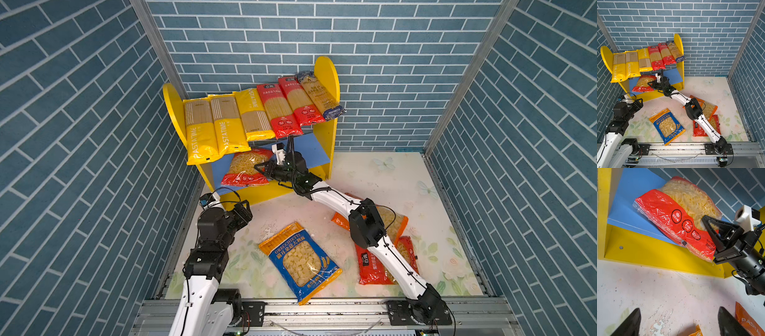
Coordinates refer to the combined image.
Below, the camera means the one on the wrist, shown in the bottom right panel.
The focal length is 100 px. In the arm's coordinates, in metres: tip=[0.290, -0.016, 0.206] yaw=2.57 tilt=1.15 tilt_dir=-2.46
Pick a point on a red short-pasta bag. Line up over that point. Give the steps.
Red short-pasta bag: at (678, 214)
Spot straight below the gripper: (625, 321)
Error right in the picture ≈ 0.014 m
Error up in the picture ≈ 0.153 m
Picture right, in the arm's axes = (cos(yaw), sin(yaw)) = (cos(2.57), sin(2.57)) = (-0.841, 0.541)
Picture up, in the arm's axes = (-sin(yaw), cos(yaw)) = (-0.541, -0.841)
Move = error right · picture right + error up · picture up = 0.014 · (-0.841, 0.541) + 0.153 · (-0.541, -0.841) = (-0.095, -0.121) m
Target = tip + move = (0.290, -0.016) + (-0.095, -0.121) = (0.195, -0.137) m
Length of the move = √((-0.095)² + (-0.121)²) = 0.154 m
Lined up before the move (within 0.02 m)? 0.154 ≥ 0.02, so no
